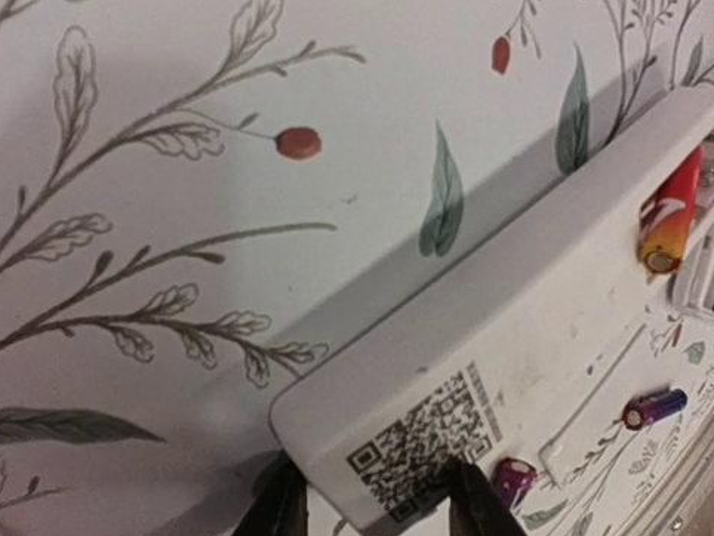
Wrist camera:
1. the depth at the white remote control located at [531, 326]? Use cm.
about 9.1 cm
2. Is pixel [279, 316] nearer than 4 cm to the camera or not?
no
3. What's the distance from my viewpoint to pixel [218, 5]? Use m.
about 0.069 m
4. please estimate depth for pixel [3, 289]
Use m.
about 0.065 m
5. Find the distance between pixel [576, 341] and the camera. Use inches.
about 4.0 in
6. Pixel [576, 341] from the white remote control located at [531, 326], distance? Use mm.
about 18 mm
